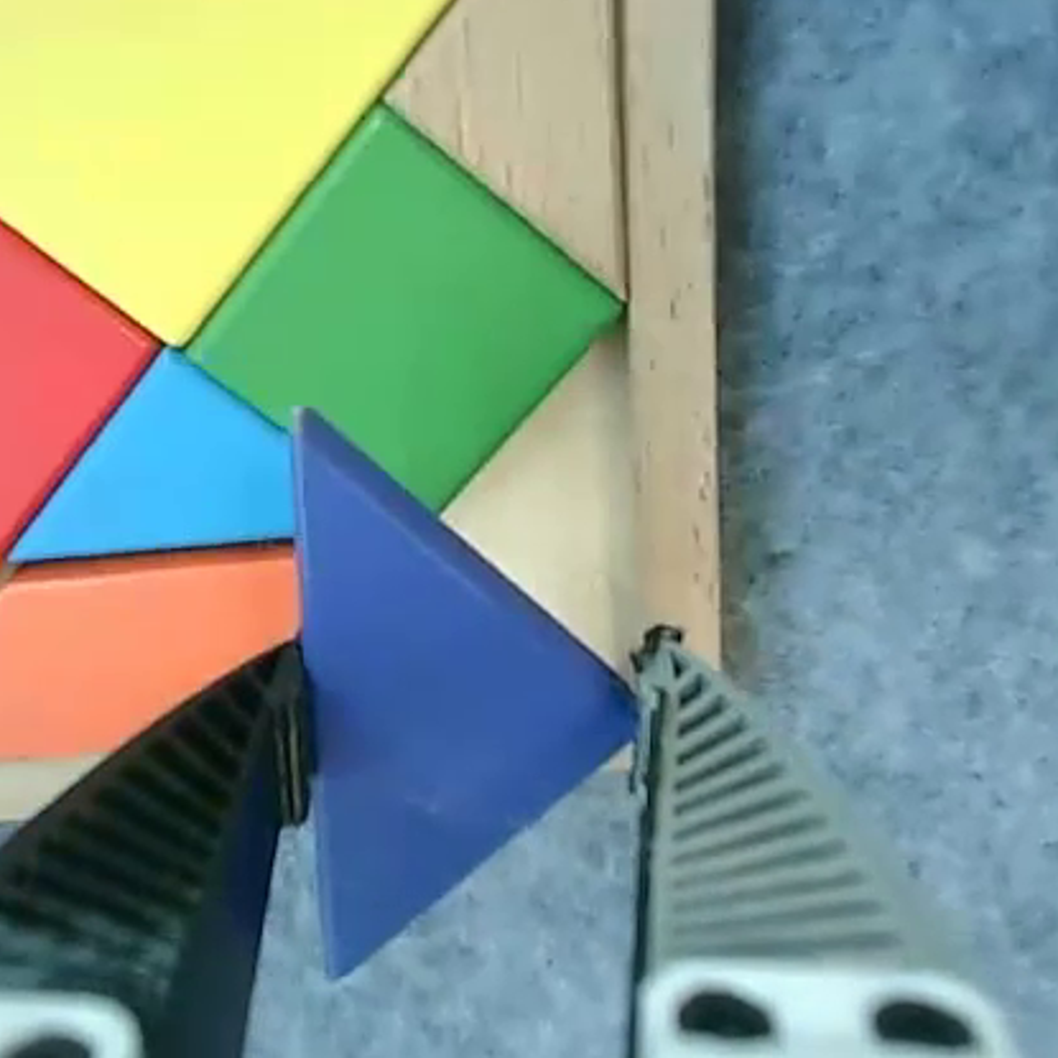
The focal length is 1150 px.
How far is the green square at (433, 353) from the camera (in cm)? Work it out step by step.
Physical size ≈ 3.5 cm
Endpoints: (280, 227), (518, 423)
Size in pixels = sqrt((518 - 280)^2 + (423 - 227)^2) = 308 px
Depth = focal length * physical size / size in pixels = 1150 * 3.5 / 308 = 13.1 cm
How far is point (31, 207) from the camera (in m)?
0.124
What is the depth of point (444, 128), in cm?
12.0
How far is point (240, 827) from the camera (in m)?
0.097
